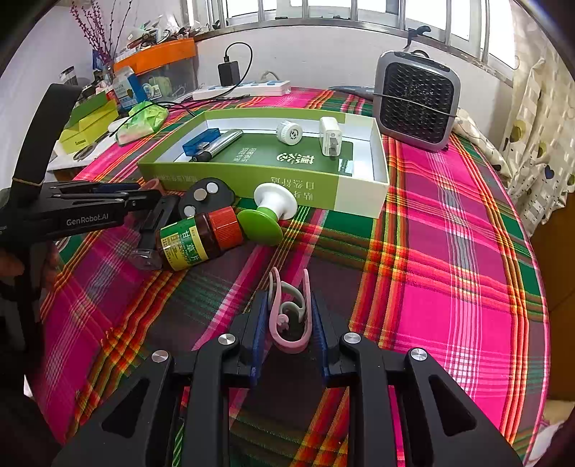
Q: If I'm looking through this camera, how far away is the brown bottle near (199,236)?
A: Approximately 13 cm
Q: Which one is closer to the lens, the black fob near (206,198) or the spot at pixel (248,370), in this image?
A: The spot at pixel (248,370)
Q: What's the camera depth reading for the green-white knob near (270,215)?
A: Approximately 14 cm
Q: Judging from the image, how far is the black fob near (206,198) from the brown bottle near (199,236)?
A: Approximately 5 cm
Q: Say how far the green-white knob near (270,215) is from the spot at pixel (126,115).
A: Approximately 77 cm
Q: Is the camera more than 10 cm away from the spot at pixel (422,86)? (yes/no)
A: Yes
